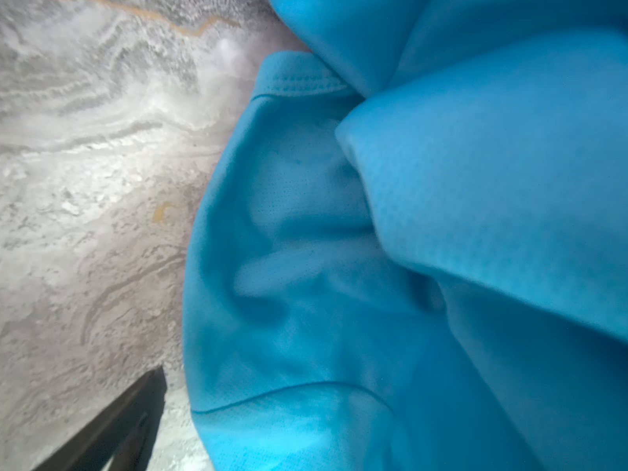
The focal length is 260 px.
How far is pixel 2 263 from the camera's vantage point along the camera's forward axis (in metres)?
0.08

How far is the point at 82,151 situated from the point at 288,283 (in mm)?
91

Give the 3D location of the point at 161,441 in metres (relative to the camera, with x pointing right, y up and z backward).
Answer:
(-0.066, -0.082, -0.108)

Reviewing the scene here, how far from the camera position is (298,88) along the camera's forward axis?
9.8 cm

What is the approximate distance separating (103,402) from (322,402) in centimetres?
9.2

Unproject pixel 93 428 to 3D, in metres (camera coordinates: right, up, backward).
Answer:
(-0.055, -0.045, -0.062)

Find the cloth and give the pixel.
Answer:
[405,244]

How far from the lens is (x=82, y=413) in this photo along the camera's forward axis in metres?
0.10

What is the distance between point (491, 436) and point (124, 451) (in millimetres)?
101

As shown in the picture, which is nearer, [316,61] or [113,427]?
[113,427]

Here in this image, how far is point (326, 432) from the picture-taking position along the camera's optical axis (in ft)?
0.43

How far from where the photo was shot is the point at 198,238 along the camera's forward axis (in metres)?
0.09

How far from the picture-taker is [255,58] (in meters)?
0.11

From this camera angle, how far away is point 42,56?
8.2cm

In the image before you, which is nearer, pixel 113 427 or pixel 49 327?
pixel 113 427

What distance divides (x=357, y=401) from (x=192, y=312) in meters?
0.09

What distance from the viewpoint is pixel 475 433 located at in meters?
0.07
